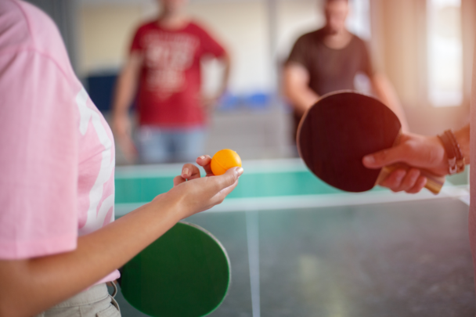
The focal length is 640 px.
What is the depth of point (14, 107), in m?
0.604
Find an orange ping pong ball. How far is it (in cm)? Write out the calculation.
Pixel: (225, 161)
Endpoints: (211, 167), (238, 155)
Size in the image = √((238 − 211)² + (167 − 155)²) = 30 px
True size ≈ 3.9 cm
Depth = focal length × true size / size in the image = 640 × 3.9 / 30 = 83.2 cm
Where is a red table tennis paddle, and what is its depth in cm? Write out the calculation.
Pixel: (351, 141)
Endpoints: (303, 117), (442, 185)
Size in the image = √((442 − 303)² + (185 − 117)²) = 155 px
True size ≈ 24.1 cm
Depth = focal length × true size / size in the image = 640 × 24.1 / 155 = 99.5 cm
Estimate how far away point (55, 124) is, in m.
0.615
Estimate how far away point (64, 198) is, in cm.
61.4
